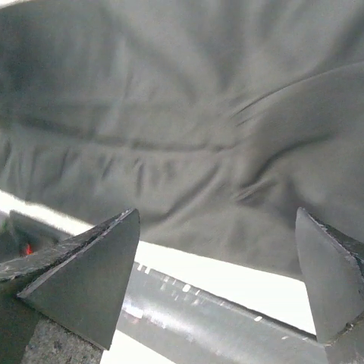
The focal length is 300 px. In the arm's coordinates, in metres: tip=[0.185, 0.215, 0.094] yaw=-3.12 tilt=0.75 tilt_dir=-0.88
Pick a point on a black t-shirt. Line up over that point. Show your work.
Black t-shirt: pixel (243, 113)
Where the gripper would land: (278, 175)
Error right in the image: about -0.028 m
Error up in the image: about 0.043 m
Image right, in the arm's axes = (cos(yaw), sin(yaw)) = (cos(-3.12), sin(-3.12)) = (-1.000, -0.022)
Image up, in the arm's axes = (-sin(yaw), cos(yaw)) = (0.022, -1.000)
Move = error right * image right + error up * image up = -0.028 * (-1.000, -0.022) + 0.043 * (0.022, -1.000) = (0.029, -0.042) m
New position = tip + move = (0.185, 0.215) + (0.029, -0.042) = (0.214, 0.173) m
Distance to move = sqrt(0.029^2 + (-0.042)^2) = 0.051 m
Lined up to begin with (within 0.02 m)? 0.051 >= 0.02, so no
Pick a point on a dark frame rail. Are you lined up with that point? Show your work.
Dark frame rail: pixel (206, 304)
Where the gripper would land: (278, 175)
Error right in the image: about -0.066 m
Error up in the image: about -0.141 m
Image right, in the arm's axes = (cos(yaw), sin(yaw)) = (cos(-3.12), sin(-3.12)) = (-1.000, -0.022)
Image up, in the arm's axes = (-sin(yaw), cos(yaw)) = (0.022, -1.000)
Move = error right * image right + error up * image up = -0.066 * (-1.000, -0.022) + (-0.141) * (0.022, -1.000) = (0.063, 0.142) m
New position = tip + move = (0.185, 0.215) + (0.063, 0.142) = (0.248, 0.357) m
Distance to move = sqrt(0.063^2 + 0.142^2) = 0.155 m
Lined up (within 0.02 m)? 0.155 >= 0.02, so no
